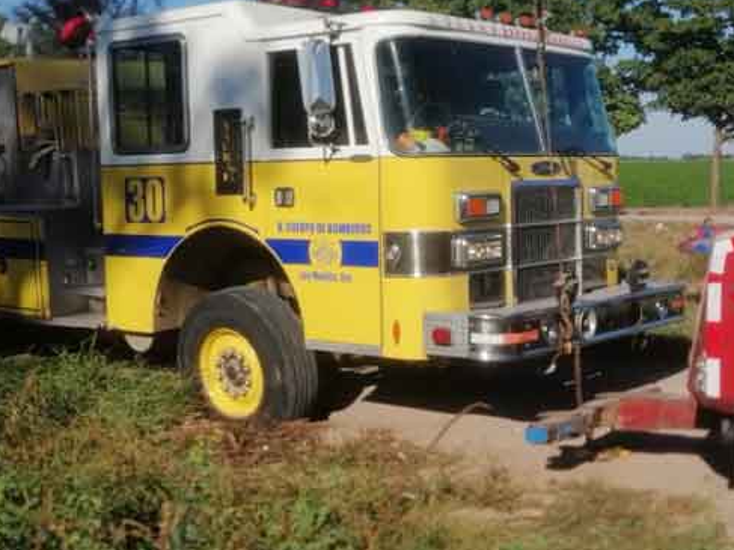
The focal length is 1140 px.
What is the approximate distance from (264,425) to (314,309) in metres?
0.78

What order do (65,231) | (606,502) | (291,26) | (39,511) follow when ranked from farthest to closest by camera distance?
(65,231) → (291,26) → (606,502) → (39,511)

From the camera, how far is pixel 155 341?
9.34 meters

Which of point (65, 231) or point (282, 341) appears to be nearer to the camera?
point (282, 341)

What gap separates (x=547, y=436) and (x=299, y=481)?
4.03 feet

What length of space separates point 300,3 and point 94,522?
15.1 ft

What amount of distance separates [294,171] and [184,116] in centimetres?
104

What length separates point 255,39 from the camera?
7.04 metres

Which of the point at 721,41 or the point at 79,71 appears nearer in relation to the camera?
the point at 79,71

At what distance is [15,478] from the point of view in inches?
176

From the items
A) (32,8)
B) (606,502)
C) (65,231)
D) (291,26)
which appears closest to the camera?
(606,502)

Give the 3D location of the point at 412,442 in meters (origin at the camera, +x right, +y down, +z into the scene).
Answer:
(0.27, 0.99, 6.75)

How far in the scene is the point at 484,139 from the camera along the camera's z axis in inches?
270

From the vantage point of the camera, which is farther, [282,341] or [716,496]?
[282,341]

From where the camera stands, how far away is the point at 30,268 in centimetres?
855

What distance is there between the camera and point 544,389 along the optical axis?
8.34 meters

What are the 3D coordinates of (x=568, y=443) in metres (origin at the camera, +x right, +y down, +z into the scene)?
(1.18, 0.98, 6.62)

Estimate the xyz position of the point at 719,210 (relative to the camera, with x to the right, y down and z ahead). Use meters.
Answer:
(7.52, -1.38, 24.11)

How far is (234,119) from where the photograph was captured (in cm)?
722

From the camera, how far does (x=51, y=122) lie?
9434mm

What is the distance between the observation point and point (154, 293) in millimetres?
7750

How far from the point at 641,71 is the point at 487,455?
54.4 feet

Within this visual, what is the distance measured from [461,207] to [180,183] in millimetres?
2057
